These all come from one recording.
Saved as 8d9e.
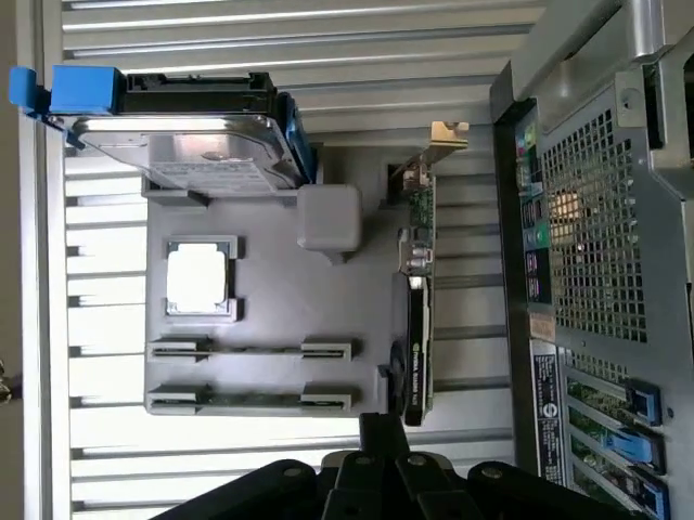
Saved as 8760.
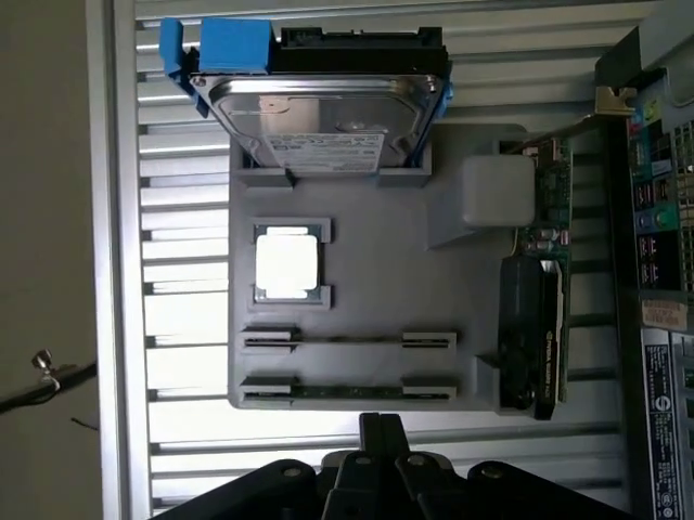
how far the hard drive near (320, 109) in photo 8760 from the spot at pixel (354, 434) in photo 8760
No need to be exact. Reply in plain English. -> The actual distance between the hard drive near (320, 109) in photo 8760 and the spot at pixel (354, 434) in photo 8760 is close to 9 in.
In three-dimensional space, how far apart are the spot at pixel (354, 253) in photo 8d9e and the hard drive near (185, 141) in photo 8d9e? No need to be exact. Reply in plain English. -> In the real scene, the spot at pixel (354, 253) in photo 8d9e and the hard drive near (185, 141) in photo 8d9e are separated by 6 in, point to point.
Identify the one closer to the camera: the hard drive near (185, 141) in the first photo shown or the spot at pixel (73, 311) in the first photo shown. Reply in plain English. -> In the depth comparison of the hard drive near (185, 141) in the first photo shown and the spot at pixel (73, 311) in the first photo shown, the closer one is the hard drive near (185, 141) in the first photo shown.
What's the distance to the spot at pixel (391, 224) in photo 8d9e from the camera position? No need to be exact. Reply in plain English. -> The distance between the camera and the spot at pixel (391, 224) in photo 8d9e comes out to 13 in.
